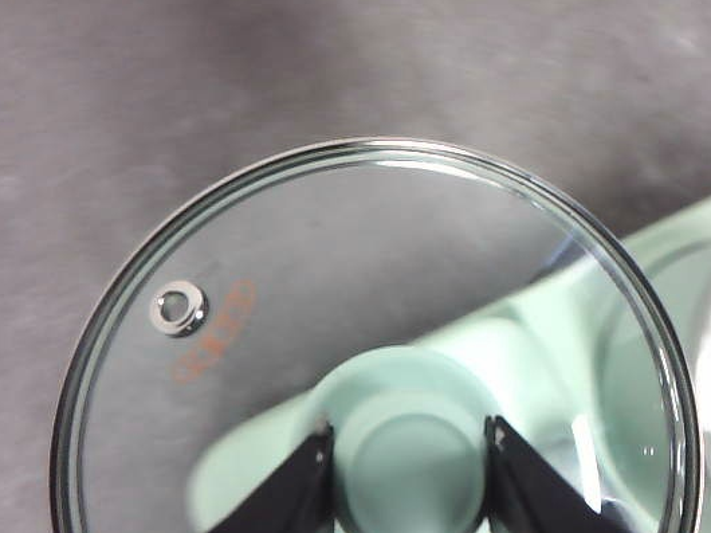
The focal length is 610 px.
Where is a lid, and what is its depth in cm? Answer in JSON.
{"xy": [399, 290], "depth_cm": 32.7}
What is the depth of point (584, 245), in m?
0.159
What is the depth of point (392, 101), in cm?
36.2
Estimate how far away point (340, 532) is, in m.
0.116
